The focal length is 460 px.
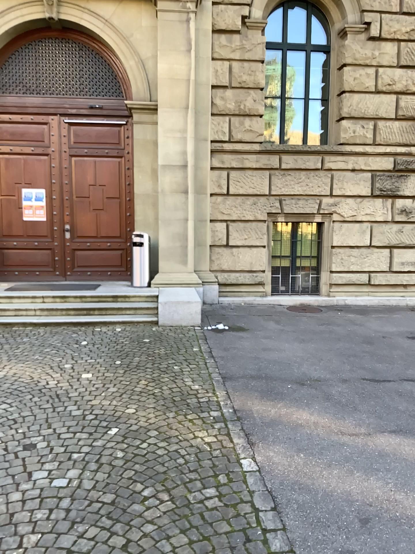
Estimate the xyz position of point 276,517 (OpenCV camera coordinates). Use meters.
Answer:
(0.40, 1.40, 2.62)

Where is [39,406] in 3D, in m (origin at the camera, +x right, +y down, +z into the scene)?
(-1.48, 1.20, 4.07)

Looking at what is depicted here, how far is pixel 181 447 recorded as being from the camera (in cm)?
340

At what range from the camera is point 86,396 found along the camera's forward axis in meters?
4.32

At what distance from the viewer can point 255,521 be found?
2578mm

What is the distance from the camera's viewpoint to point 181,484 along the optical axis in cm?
293

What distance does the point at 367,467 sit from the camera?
10.3 ft

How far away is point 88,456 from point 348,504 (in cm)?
176

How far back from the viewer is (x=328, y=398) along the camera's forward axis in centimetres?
436

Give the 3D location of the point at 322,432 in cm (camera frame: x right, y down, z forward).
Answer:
(91, 128, 364)

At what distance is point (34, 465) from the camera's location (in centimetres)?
314

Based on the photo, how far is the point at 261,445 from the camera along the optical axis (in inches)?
135

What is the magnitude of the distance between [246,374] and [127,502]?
7.94 feet

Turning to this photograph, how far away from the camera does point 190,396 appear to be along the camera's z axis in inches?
173

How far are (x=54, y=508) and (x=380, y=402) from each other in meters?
2.95
